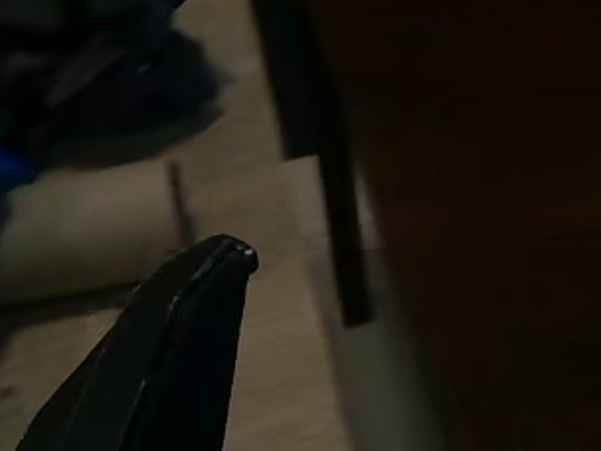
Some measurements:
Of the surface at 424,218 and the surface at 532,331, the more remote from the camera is the surface at 424,218.
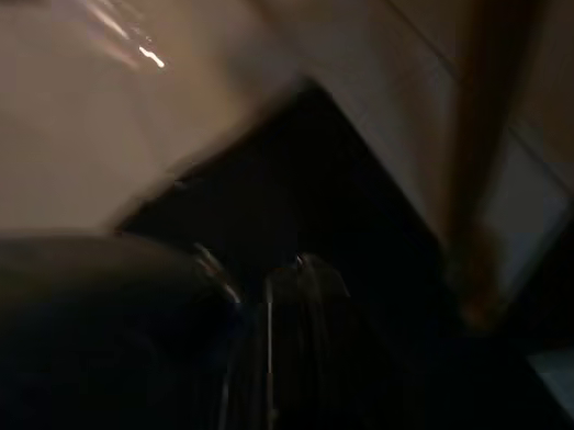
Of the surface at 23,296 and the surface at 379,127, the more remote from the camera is the surface at 379,127.
